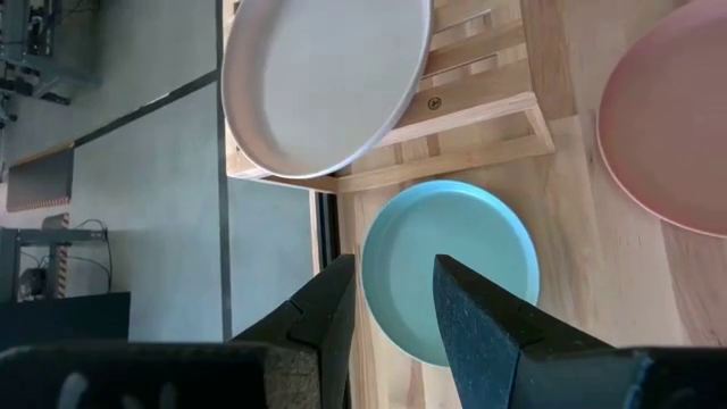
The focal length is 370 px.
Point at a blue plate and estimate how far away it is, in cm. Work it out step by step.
Position in the image: (443, 217)
Endpoints: (374, 314), (514, 215)
Span in pixels = sqrt((514 - 374)^2 + (314 - 215)^2) = 171 px
Actual span: about 18.4 cm
Depth = focal length * actual span / span in pixels = 370 * 18.4 / 171 = 39.8 cm
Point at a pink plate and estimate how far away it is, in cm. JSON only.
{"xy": [662, 115], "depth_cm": 30.1}
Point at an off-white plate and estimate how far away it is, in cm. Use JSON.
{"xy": [326, 56], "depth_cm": 27.6}
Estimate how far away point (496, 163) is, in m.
0.367
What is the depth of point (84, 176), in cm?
285.0
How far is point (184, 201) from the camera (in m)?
2.124
